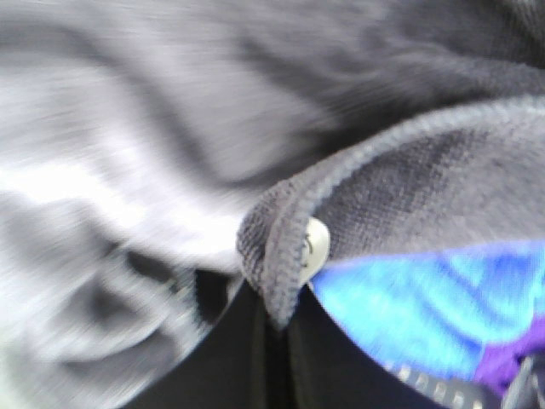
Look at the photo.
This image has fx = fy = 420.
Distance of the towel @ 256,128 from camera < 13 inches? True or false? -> true
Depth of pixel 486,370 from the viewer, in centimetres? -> 22.1 centimetres
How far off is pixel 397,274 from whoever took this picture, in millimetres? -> 179 millimetres
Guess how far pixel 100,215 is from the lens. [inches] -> 7.0 inches
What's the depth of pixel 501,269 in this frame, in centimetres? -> 15.5 centimetres
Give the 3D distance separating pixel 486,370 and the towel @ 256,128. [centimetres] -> 18.3 centimetres
